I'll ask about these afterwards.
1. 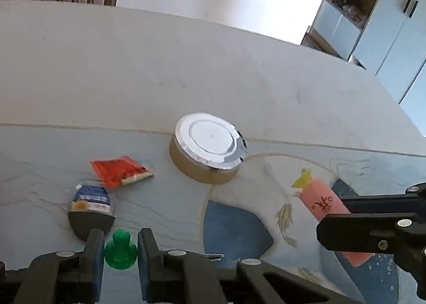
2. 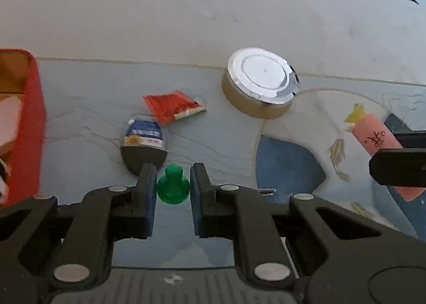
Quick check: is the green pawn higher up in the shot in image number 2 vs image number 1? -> Yes.
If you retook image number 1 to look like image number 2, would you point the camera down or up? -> Down.
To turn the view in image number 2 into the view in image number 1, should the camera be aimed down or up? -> Up.
